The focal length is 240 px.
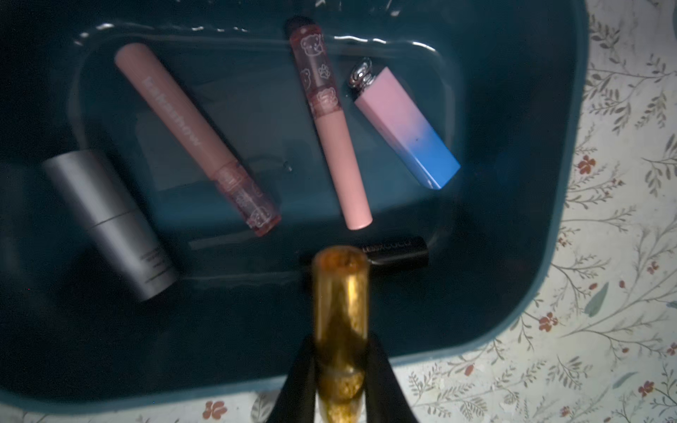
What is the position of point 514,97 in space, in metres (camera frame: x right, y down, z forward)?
(0.080, -0.049, 0.108)

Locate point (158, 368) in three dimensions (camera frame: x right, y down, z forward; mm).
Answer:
(-78, 63, 102)

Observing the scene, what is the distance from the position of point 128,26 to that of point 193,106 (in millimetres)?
43

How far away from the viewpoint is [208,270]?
14.5 centimetres

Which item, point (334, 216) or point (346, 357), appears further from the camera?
point (334, 216)

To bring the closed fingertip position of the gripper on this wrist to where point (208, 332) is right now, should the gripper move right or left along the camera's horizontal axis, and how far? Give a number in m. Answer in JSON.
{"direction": "left", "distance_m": 0.066}

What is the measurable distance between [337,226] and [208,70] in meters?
0.107

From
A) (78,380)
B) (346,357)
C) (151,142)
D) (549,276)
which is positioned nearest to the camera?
(346,357)

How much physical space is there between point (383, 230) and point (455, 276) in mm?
49

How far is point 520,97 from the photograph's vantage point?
105mm

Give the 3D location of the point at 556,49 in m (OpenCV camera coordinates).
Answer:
(0.083, -0.058, 0.090)

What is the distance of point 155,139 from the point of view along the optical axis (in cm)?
12.6

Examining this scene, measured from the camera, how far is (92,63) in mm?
114

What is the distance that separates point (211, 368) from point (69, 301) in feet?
0.260

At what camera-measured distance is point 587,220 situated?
7.49 inches

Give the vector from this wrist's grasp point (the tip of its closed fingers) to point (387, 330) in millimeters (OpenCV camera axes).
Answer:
(25, 6, 25)

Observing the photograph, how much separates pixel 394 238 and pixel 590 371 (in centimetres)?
24.8

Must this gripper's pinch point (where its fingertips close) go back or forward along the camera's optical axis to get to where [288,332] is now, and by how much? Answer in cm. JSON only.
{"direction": "forward", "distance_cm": 2.6}

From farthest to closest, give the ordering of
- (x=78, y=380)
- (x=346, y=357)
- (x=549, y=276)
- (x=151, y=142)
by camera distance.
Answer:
1. (x=549, y=276)
2. (x=151, y=142)
3. (x=78, y=380)
4. (x=346, y=357)

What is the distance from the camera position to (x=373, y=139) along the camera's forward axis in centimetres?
14.4

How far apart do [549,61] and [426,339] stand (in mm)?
121

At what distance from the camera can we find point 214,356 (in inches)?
4.26

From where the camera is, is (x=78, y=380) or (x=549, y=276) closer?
(x=78, y=380)

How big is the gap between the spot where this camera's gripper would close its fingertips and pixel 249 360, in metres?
0.043

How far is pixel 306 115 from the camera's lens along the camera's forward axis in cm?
13.6

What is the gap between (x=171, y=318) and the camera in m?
0.127

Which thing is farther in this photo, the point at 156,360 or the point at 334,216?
the point at 334,216
